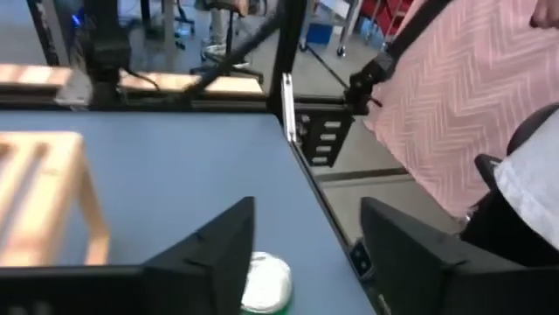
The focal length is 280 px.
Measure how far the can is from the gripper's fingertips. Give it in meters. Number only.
0.166

